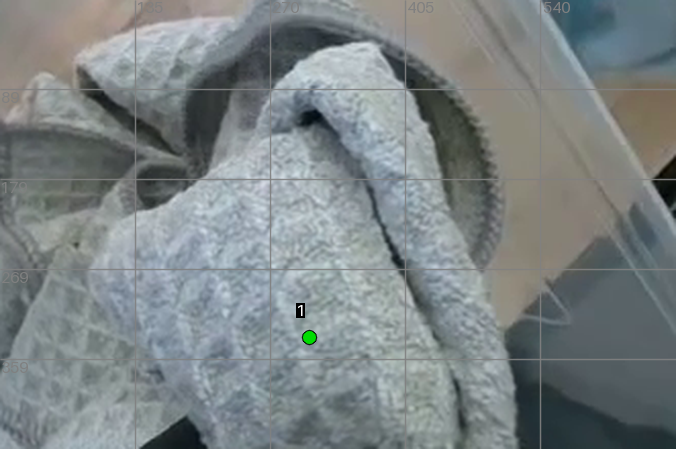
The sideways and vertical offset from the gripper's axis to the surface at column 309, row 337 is 0.6 centimetres left and 2.7 centimetres up.
